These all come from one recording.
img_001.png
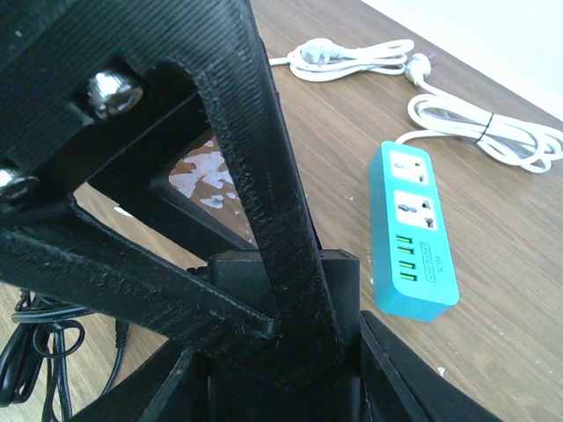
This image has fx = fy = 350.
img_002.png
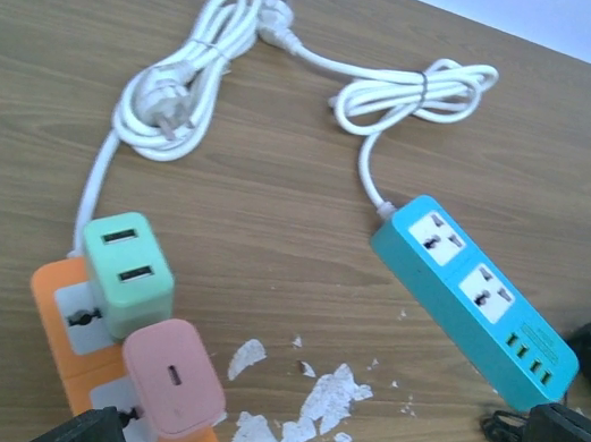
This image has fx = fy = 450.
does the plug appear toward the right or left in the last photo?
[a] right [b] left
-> a
